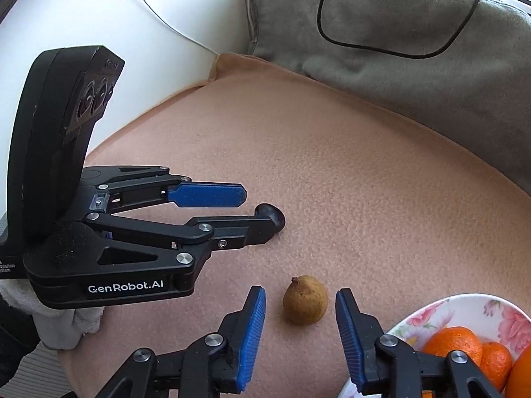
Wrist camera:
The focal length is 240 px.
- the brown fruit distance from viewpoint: 0.133 metres
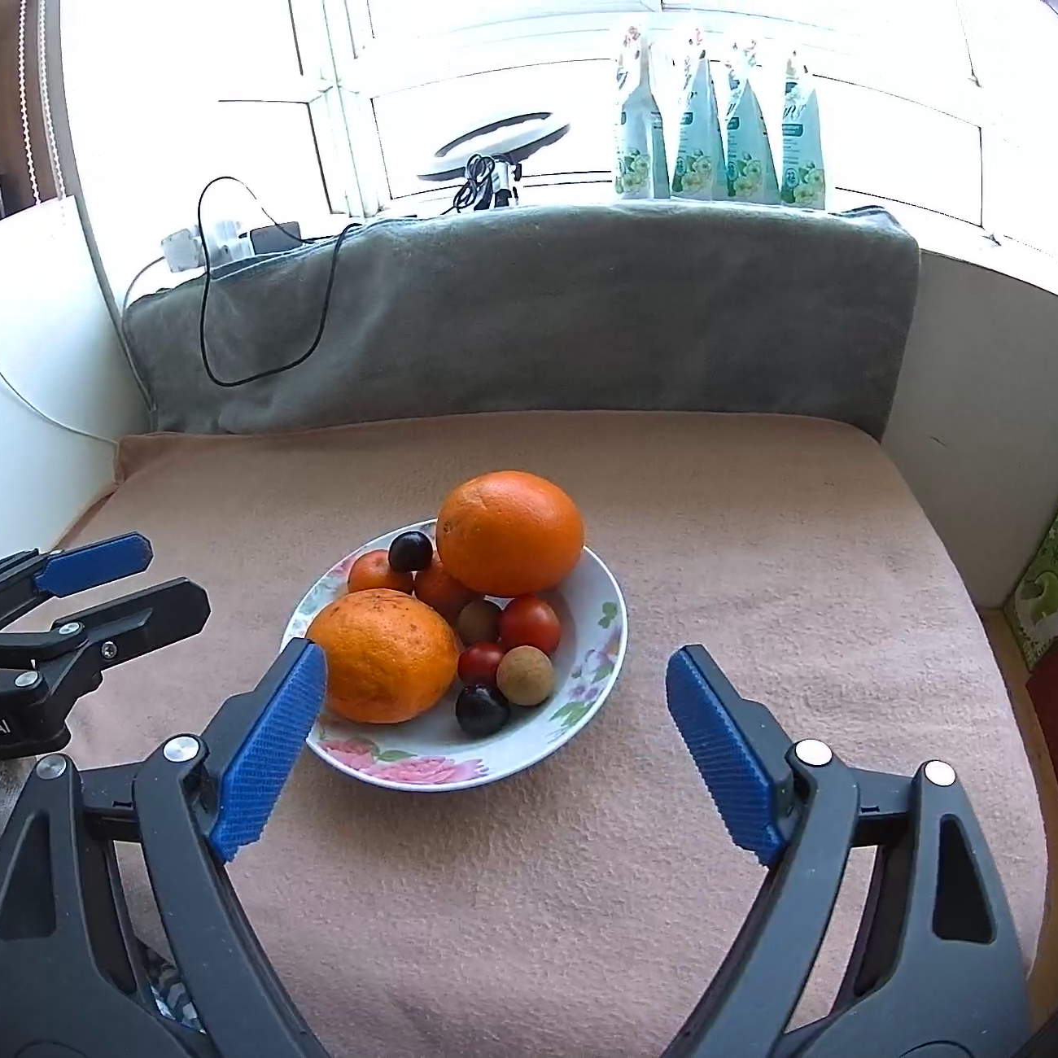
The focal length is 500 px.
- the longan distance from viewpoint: 0.219 metres
